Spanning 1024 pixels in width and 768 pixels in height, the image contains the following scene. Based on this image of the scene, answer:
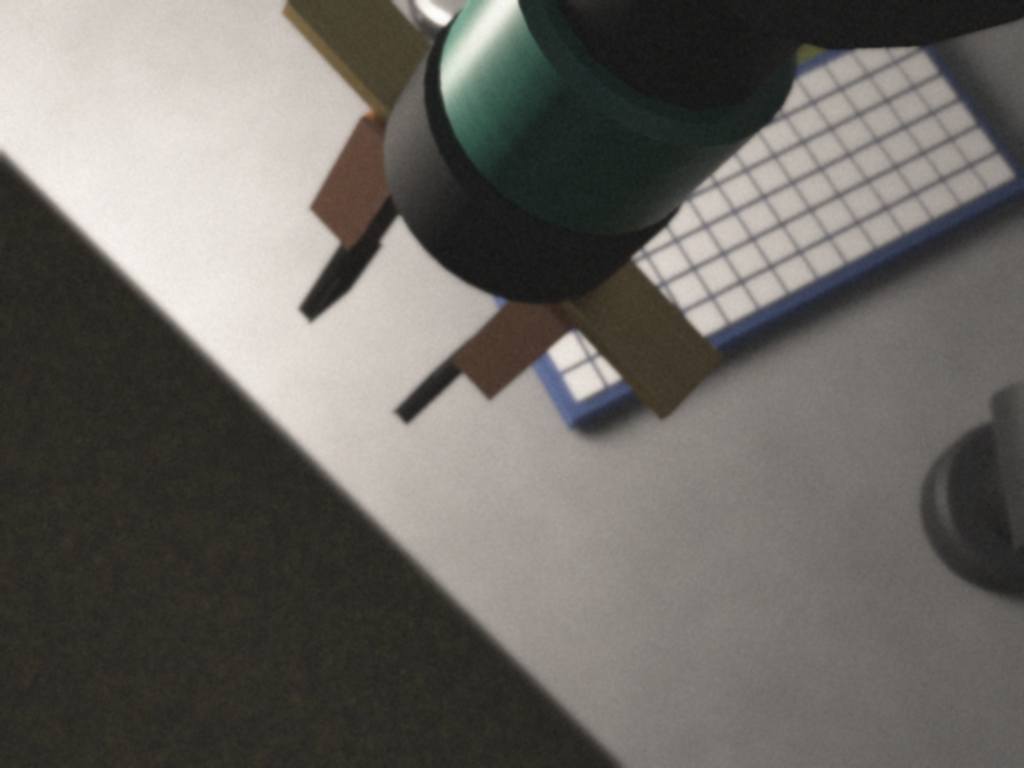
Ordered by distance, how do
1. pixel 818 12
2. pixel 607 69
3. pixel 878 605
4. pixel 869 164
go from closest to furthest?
1. pixel 818 12
2. pixel 607 69
3. pixel 878 605
4. pixel 869 164

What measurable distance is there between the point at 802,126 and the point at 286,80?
0.990ft

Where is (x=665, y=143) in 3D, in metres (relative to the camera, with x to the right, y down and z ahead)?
(0.028, -0.045, 0.246)

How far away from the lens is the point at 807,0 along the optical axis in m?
0.200

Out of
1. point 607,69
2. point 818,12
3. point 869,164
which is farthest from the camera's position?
point 869,164

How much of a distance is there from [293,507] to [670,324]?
1.340 meters

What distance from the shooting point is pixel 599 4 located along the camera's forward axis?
0.233 metres

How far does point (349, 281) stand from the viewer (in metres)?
0.402

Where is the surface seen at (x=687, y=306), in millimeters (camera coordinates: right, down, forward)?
(95, -42, 720)

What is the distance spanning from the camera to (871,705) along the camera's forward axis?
2.202 ft

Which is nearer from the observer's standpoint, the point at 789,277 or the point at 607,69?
the point at 607,69

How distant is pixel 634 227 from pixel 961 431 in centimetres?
49.2

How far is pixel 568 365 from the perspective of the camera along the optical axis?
70.8 centimetres

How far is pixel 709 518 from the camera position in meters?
0.701

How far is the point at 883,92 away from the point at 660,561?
30.3 cm

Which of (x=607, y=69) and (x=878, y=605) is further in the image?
(x=878, y=605)

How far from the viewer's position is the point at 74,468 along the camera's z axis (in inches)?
64.28

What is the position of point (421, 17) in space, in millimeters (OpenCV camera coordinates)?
(-53, -214, 773)

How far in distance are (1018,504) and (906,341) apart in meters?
0.157

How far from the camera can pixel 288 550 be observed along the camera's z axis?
5.258 feet

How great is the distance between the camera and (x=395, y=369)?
0.726 metres

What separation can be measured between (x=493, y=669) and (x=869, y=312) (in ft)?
3.046

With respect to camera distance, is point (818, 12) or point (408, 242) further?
point (408, 242)
